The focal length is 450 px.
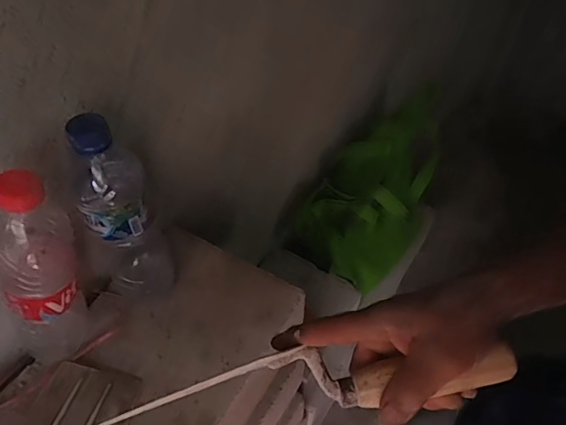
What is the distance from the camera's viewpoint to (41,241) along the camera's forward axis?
0.34 metres

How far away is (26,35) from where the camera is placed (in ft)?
1.09

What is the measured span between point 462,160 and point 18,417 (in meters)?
1.84

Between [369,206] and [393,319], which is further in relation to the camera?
[369,206]

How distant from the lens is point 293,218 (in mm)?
908

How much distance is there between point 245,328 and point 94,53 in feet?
1.00

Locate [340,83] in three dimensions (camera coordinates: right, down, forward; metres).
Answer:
(0.172, -0.387, 1.363)

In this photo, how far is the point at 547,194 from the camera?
2019mm

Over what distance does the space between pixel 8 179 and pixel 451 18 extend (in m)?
1.44

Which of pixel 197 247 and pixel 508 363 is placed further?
pixel 197 247

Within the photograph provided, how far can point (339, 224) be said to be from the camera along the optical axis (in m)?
0.91

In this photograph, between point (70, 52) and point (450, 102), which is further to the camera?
point (450, 102)

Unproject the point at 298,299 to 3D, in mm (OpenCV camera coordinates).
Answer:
(18, 100, 519)

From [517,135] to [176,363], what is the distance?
1876 millimetres

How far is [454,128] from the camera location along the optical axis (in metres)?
1.86

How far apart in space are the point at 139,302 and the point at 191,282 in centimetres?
6.0

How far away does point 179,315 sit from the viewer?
0.50m

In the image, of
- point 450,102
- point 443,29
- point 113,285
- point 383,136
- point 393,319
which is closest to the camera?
point 393,319

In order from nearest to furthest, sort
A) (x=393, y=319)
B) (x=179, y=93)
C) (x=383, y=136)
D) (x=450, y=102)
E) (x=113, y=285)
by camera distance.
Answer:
(x=393, y=319), (x=113, y=285), (x=179, y=93), (x=383, y=136), (x=450, y=102)

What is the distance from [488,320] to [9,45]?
15.47 inches

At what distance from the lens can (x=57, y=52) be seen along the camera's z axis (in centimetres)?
35.7

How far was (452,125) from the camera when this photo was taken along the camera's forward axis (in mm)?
1851

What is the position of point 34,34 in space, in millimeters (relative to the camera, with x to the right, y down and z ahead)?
(-183, -131, 337)
